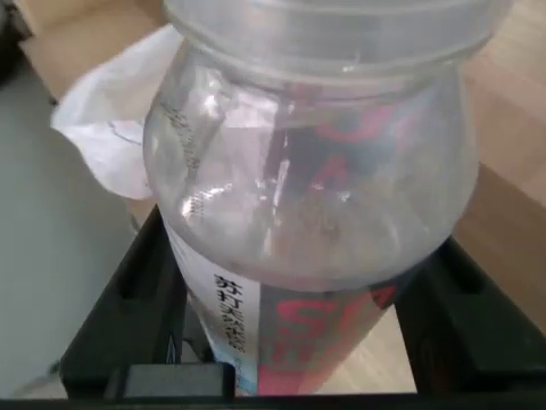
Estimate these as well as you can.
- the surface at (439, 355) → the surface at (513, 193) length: 54.7 centimetres
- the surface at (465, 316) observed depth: 7.8 centimetres
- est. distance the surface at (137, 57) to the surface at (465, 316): 59.3 centimetres
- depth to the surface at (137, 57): 55.5 centimetres
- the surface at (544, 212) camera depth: 51.7 centimetres
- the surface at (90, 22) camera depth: 85.0 centimetres
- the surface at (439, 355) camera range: 8.3 centimetres
